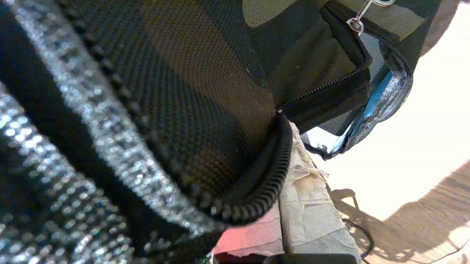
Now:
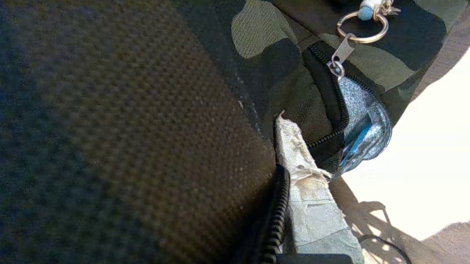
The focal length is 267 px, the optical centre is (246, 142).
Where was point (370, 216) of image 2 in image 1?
[341, 203]
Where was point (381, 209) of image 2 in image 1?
[351, 196]
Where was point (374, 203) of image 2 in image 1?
[345, 190]
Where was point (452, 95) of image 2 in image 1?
[417, 93]
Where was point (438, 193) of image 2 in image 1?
[400, 178]
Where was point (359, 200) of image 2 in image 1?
[331, 189]
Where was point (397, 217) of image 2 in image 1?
[364, 202]
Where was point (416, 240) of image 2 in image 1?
[379, 221]
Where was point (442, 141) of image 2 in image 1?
[407, 133]
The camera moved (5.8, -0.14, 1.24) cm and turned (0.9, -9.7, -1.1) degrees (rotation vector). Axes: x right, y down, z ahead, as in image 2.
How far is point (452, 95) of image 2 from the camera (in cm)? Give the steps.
Match in image 1: (417, 93)
Lens distortion: small
Corrected for the turn = (417, 93) rotated by (-0.9, 9.7, 1.1) degrees = (490, 95)
Shift in x = 490 − 452 = 38 px
Pixels from centre = 490 − 246 = 244 px
Depth = (focal length × move right − pixels from centre × move ahead) / shift = (267 × 5.8 − 244 × 1.24) / 38 = (1548.6 − 302.56) / 38 = 1246.04 / 38 = 32.8 cm
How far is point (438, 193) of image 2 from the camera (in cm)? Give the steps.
Match in image 1: (400, 178)
Lens distortion: small
Corrected for the turn = (400, 178) rotated by (-0.9, 9.7, 1.1) degrees = (467, 191)
Shift in x = 467 − 438 = 29 px
Pixels from centre = 467 − 246 = 221 px
Depth = (focal length × move right − pixels from centre × move ahead) / shift = (267 × 5.8 − 221 × 1.24) / 29 = (1548.6 − 274.04) / 29 = 1274.56 / 29 = 44.0 cm
